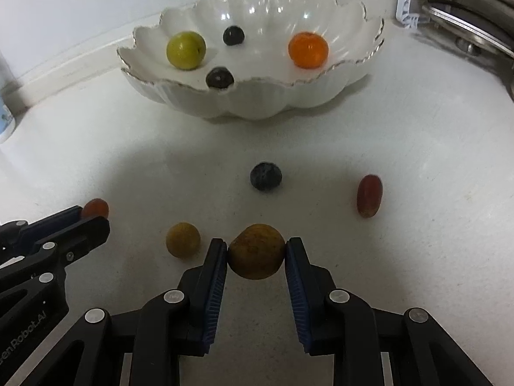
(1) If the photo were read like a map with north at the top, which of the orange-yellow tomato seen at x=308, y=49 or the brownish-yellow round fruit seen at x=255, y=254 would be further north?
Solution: the orange-yellow tomato
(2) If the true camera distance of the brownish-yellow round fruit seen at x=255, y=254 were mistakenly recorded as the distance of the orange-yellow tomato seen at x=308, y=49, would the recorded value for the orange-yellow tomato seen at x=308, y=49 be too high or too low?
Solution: too low
